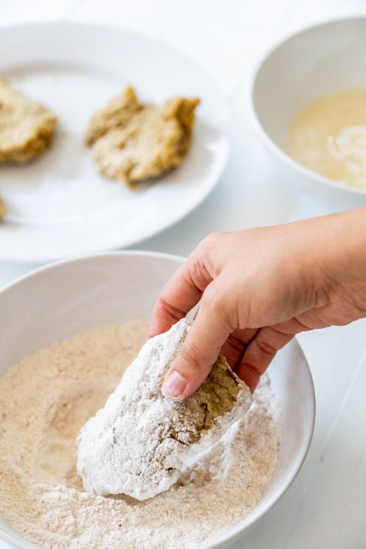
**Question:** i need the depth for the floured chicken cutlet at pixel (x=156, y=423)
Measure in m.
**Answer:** Depth: 0.466m.

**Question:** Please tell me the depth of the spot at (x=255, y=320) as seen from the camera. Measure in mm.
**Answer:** Looks like 456mm.

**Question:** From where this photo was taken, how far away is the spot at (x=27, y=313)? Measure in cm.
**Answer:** Its depth is about 54.0cm.

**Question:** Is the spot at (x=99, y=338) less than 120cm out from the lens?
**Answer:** Yes

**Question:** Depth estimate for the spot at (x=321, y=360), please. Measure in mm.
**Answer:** That's 574mm.

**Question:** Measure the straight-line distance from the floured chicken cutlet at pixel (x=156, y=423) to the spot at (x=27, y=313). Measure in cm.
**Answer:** Estimated: 11.8cm.

